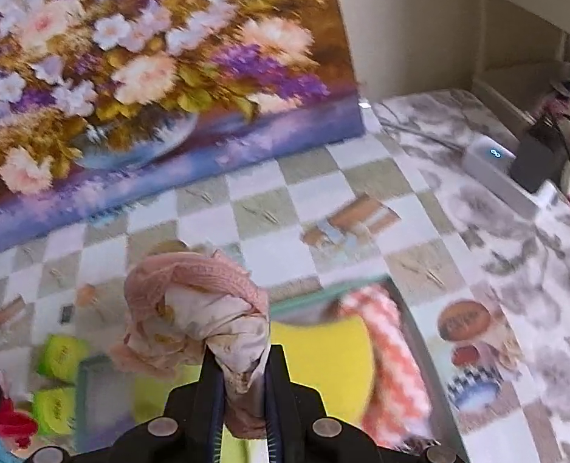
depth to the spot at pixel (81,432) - 25.1 cm
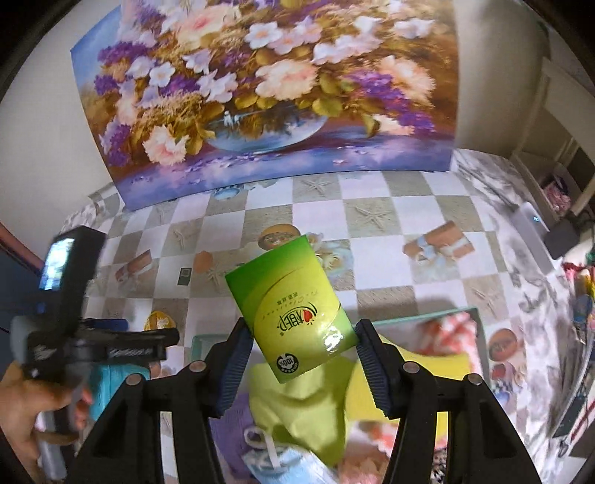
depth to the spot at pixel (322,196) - 29.9 cm
